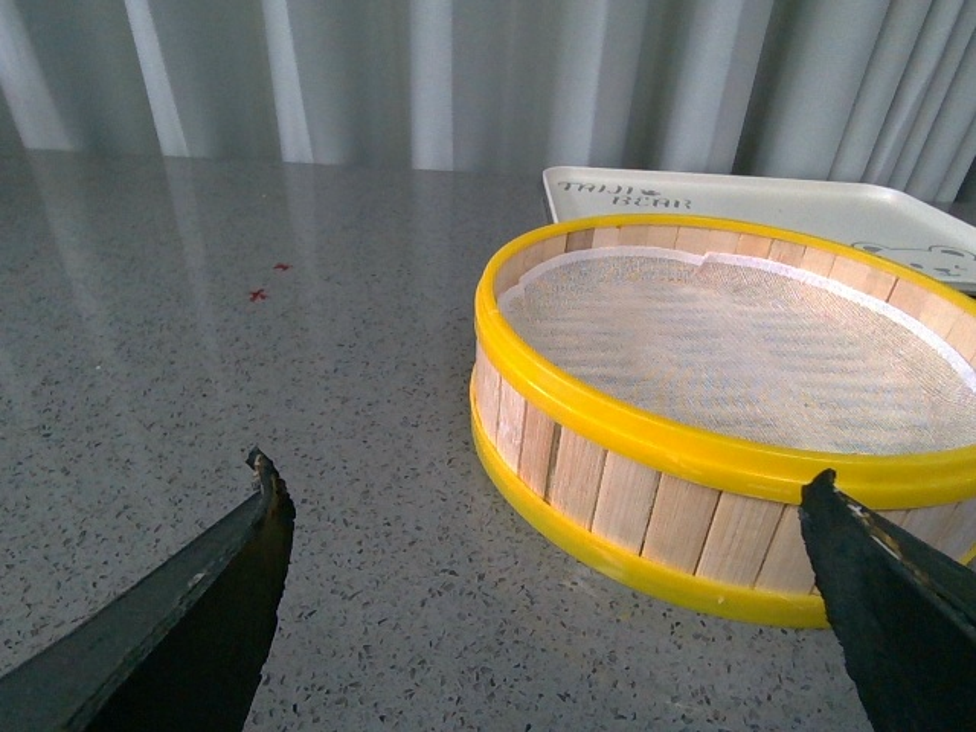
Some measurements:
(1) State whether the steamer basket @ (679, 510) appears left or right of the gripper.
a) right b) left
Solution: a
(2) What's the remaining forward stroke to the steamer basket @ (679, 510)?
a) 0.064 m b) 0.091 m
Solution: a
